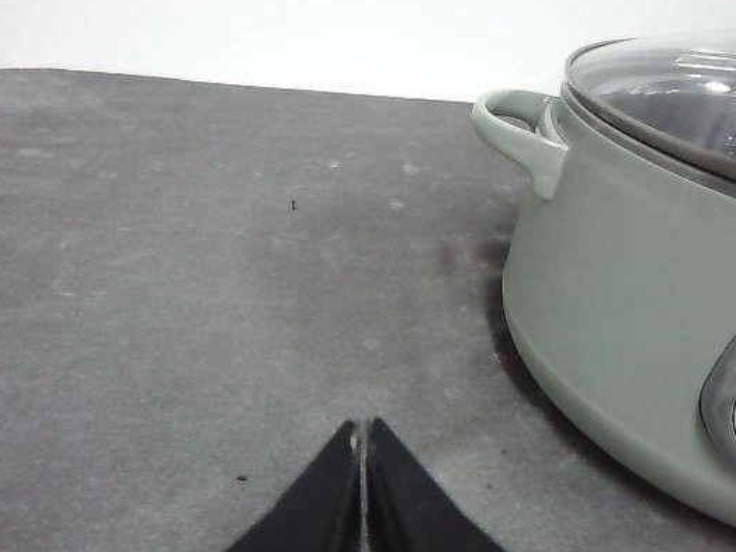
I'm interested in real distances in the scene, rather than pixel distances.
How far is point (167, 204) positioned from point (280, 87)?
31.6 cm

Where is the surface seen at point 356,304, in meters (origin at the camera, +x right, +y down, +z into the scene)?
(-0.007, 0.016, 0.370)

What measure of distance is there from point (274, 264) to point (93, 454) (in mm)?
167

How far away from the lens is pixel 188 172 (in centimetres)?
50.7

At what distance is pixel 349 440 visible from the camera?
0.377 feet

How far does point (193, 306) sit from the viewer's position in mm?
355

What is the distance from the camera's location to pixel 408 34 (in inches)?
27.63

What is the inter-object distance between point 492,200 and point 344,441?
1.375ft

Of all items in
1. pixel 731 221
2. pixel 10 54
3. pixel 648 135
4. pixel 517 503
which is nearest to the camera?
pixel 731 221

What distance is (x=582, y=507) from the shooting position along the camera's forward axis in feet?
0.851

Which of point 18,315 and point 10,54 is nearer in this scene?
point 18,315

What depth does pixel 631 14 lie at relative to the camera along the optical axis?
70.1cm

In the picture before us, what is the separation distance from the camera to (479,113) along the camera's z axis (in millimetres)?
287

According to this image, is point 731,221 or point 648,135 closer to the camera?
point 731,221

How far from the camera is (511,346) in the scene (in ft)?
1.141

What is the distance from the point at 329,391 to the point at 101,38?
557mm

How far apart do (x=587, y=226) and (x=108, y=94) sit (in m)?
0.556

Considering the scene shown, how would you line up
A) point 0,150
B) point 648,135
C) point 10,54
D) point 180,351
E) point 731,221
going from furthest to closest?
point 10,54
point 0,150
point 180,351
point 648,135
point 731,221

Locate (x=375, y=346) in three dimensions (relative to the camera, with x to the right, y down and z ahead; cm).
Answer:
(0.4, 3.7, 33.8)

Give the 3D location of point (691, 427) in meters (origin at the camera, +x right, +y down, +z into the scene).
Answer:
(0.114, 0.054, 0.225)

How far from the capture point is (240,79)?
2.352 feet

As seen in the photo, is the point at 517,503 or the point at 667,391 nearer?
the point at 667,391

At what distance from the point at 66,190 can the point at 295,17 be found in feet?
1.115
